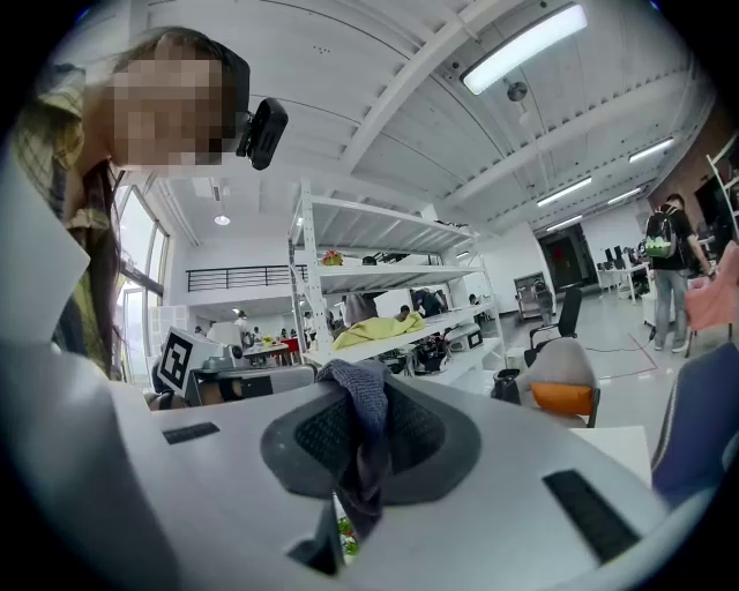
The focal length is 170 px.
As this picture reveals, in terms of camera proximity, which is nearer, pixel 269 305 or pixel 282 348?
pixel 282 348

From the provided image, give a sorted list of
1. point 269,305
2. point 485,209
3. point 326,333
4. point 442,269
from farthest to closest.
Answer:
point 269,305, point 485,209, point 442,269, point 326,333

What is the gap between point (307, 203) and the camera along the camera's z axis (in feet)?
2.735

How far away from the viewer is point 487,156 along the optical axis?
178.1cm

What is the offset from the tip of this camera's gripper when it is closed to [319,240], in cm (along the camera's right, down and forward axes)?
(-44.4, -46.1, 123.8)

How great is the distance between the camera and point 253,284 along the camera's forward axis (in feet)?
19.329

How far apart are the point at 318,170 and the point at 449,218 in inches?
98.81

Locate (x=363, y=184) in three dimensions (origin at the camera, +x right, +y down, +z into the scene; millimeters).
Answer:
(-138, -1231, 1823)

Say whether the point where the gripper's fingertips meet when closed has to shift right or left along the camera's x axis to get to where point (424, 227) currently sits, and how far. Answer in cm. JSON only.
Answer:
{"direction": "right", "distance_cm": 44.5}

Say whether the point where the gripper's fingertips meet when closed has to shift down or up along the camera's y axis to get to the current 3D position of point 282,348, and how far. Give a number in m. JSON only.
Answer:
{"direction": "down", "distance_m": 0.631}

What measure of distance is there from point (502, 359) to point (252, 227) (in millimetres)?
8274

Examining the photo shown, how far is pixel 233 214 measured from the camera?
15.882 feet

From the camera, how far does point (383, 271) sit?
0.998 metres

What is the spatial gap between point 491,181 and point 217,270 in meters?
8.262

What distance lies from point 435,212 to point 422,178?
21.53 inches

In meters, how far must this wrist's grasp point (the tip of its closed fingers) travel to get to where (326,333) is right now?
0.674

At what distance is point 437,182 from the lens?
232.2 centimetres

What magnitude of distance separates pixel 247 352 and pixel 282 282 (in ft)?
17.125

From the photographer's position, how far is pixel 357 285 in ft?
4.572

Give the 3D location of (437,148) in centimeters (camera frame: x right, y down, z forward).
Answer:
(73.5, -170.0, 167.3)

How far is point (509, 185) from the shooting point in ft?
7.860

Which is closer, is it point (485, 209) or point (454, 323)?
point (454, 323)

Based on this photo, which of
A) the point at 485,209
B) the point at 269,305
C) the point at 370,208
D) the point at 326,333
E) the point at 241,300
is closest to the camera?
the point at 326,333

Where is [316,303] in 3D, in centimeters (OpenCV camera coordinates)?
(-25.6, 5.3, 74.7)

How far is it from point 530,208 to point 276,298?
845.0 centimetres

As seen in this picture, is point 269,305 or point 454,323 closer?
point 454,323

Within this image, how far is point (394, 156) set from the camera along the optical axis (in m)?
1.753
